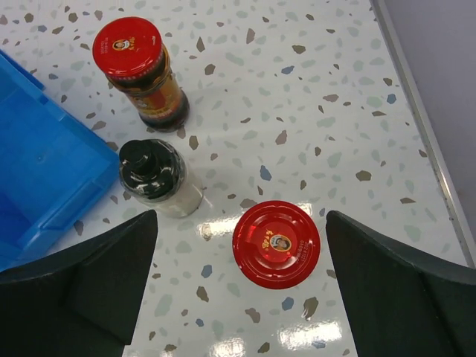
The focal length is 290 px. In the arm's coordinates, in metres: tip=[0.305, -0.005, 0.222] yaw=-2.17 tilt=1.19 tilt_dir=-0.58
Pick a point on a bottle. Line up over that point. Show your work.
Bottle: at (156, 174)
Going straight down, the gripper lands at: (248, 237)
Gap right in the picture ≈ -0.081 m
Gap up in the picture ≈ 0.058 m
Picture right, in the arm's axes = (cos(yaw), sin(yaw)) = (cos(-2.17), sin(-2.17)) = (-0.564, -0.826)
Picture up, in the arm's axes = (-sin(yaw), cos(yaw)) = (0.826, -0.564)
Move = gap right * picture right + gap up * picture up = -0.081 * (-0.564, -0.826) + 0.058 * (0.826, -0.564) = (0.094, 0.034) m
New position = tip + move = (0.305, -0.005) + (0.094, 0.034) = (0.399, 0.029) m
Length of the move = sqrt(0.094^2 + 0.034^2) = 0.100 m
Already lined up (within 0.02 m)? 0.100 >= 0.02, so no
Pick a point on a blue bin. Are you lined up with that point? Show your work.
Blue bin: at (58, 167)
Going straight down, the gripper lands at: (248, 237)
Gap right in the picture ≈ -0.257 m
Gap up in the picture ≈ 0.110 m
Picture right, in the arm's axes = (cos(yaw), sin(yaw)) = (cos(-2.17), sin(-2.17)) = (-0.564, -0.826)
Picture up, in the arm's axes = (-sin(yaw), cos(yaw)) = (0.826, -0.564)
Move = gap right * picture right + gap up * picture up = -0.257 * (-0.564, -0.826) + 0.110 * (0.826, -0.564) = (0.236, 0.150) m
New position = tip + move = (0.305, -0.005) + (0.236, 0.150) = (0.541, 0.145) m
Length of the move = sqrt(0.236^2 + 0.150^2) = 0.280 m
Lined up (within 0.02 m)? 0.280 >= 0.02, so no
